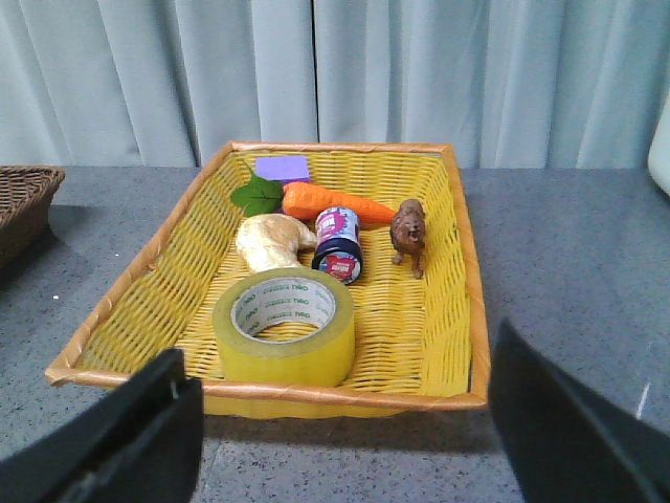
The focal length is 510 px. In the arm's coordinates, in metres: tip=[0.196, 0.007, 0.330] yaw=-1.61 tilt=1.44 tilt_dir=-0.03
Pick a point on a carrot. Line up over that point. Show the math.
Carrot: pixel (306, 199)
Going straight down, the gripper lands: below the image
Gap right in the image: about -0.043 m
Gap up in the image: about 0.421 m
Image right, in the arm's axes = (cos(yaw), sin(yaw)) = (cos(-1.61), sin(-1.61)) = (-0.039, -0.999)
Image up, in the arm's axes = (-sin(yaw), cos(yaw)) = (0.999, -0.039)
Move = gap right * image right + gap up * image up = -0.043 * (-0.039, -0.999) + 0.421 * (0.999, -0.039) = (0.422, 0.027) m
New position = tip + move = (0.196, 0.007) + (0.422, 0.027) = (0.618, 0.034) m
Distance to move = sqrt(0.422^2 + 0.027^2) = 0.423 m
Already lined up (within 0.02 m)? 0.423 >= 0.02, so no
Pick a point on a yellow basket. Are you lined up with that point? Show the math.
Yellow basket: pixel (422, 358)
Going straight down, the gripper lands: below the image
Gap right in the image: about 0.056 m
Gap up in the image: about 0.238 m
Image right, in the arm's axes = (cos(yaw), sin(yaw)) = (cos(-1.61), sin(-1.61)) = (-0.039, -0.999)
Image up, in the arm's axes = (-sin(yaw), cos(yaw)) = (0.999, -0.039)
Move = gap right * image right + gap up * image up = 0.056 * (-0.039, -0.999) + 0.238 * (0.999, -0.039) = (0.236, -0.065) m
New position = tip + move = (0.196, 0.007) + (0.236, -0.065) = (0.432, -0.058) m
Distance to move = sqrt(0.236^2 + (-0.065)^2) = 0.245 m
Lined up (within 0.02 m)? 0.245 >= 0.02, so no
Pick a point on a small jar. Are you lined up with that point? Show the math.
Small jar: pixel (338, 256)
Going straight down, the gripper lands: below the image
Gap right in the image: about -0.009 m
Gap up in the image: about 0.339 m
Image right, in the arm's axes = (cos(yaw), sin(yaw)) = (cos(-1.61), sin(-1.61)) = (-0.039, -0.999)
Image up, in the arm's axes = (-sin(yaw), cos(yaw)) = (0.999, -0.039)
Move = gap right * image right + gap up * image up = -0.009 * (-0.039, -0.999) + 0.339 * (0.999, -0.039) = (0.339, -0.004) m
New position = tip + move = (0.196, 0.007) + (0.339, -0.004) = (0.535, 0.003) m
Distance to move = sqrt(0.339^2 + (-0.004)^2) = 0.339 m
Lined up (within 0.02 m)? 0.339 >= 0.02, so no
